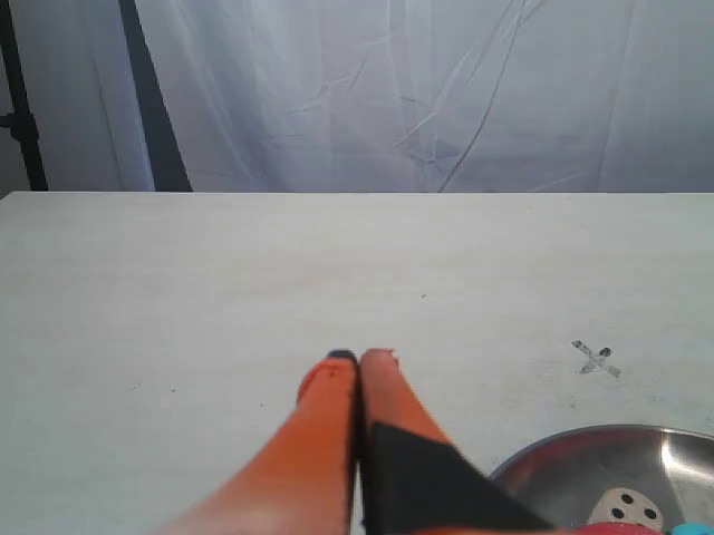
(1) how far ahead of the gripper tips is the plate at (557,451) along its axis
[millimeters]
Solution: Close to 161 mm.
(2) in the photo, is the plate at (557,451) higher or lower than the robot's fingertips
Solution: In the photo, the plate at (557,451) appears lower than the robot's fingertips.
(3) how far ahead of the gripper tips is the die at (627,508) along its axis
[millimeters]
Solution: Close to 107 mm.
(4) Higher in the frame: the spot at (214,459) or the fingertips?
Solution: The fingertips are higher in the frame.
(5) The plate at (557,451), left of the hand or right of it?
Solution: It's right for the plate at (557,451).
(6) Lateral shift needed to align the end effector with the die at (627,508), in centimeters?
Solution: My estimate is 13.1 cm to the right.
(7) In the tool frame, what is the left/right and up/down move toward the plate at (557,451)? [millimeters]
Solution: It's 117 mm to the right and 157 mm down in the gripper's frame.
